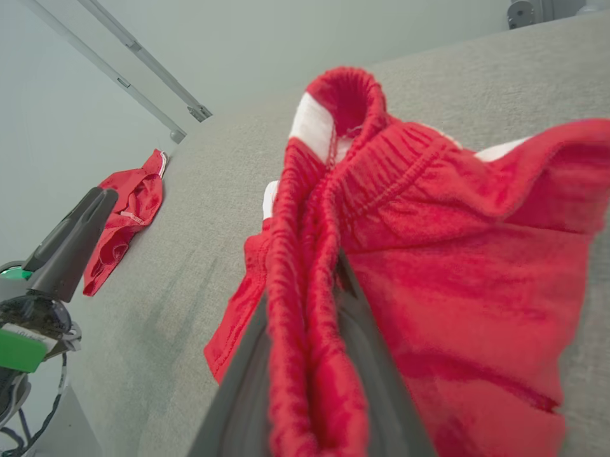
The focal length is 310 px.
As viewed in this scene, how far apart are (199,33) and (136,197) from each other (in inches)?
22.16

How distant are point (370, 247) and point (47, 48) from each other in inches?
43.70

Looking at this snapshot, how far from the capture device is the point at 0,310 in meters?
0.193

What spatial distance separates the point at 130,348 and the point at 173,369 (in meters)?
0.092

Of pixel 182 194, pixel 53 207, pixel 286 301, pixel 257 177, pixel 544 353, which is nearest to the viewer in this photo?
pixel 286 301

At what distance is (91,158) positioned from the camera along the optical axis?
0.909 meters

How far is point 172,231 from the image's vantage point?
390 mm

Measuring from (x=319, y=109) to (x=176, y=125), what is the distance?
3.687 ft

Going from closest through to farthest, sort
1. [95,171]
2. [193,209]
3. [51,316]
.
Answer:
[51,316]
[193,209]
[95,171]

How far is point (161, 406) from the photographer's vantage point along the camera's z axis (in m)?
0.258

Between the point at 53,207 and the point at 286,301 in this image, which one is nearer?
the point at 286,301

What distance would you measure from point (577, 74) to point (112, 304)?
0.509 metres

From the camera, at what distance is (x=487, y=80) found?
0.235 m

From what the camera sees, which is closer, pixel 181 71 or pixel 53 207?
pixel 53 207

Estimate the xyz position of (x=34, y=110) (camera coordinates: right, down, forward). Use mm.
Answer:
(-718, -314, 797)

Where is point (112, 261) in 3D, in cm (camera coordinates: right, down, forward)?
(-27.6, 4.7, 44.3)

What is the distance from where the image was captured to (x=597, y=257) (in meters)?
0.137

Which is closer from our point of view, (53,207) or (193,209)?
(193,209)

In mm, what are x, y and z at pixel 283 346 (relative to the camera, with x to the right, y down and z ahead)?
(-4, 25, 66)

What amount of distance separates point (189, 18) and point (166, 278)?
0.750 m

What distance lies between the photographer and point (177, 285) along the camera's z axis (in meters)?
0.322

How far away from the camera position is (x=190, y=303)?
11.57 inches

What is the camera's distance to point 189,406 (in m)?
0.237
